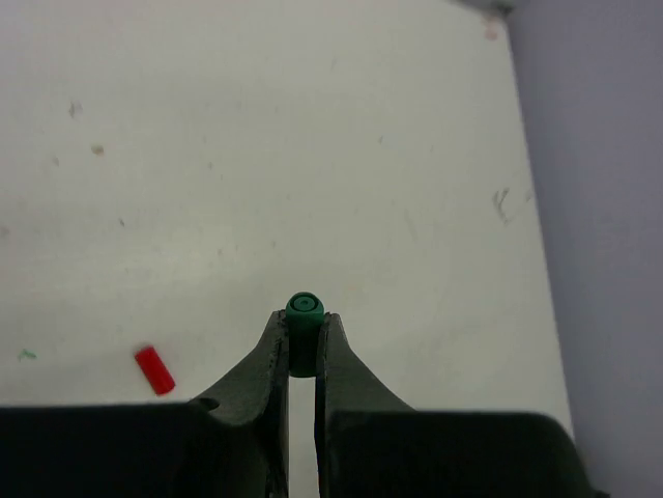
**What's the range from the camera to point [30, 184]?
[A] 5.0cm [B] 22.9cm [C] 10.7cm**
B

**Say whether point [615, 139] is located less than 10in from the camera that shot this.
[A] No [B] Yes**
A

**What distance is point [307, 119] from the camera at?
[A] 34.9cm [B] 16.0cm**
A

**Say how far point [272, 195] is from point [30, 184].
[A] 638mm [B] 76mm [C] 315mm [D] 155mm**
D

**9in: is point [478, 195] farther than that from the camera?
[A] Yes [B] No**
A

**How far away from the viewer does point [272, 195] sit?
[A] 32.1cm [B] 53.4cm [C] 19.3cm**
A

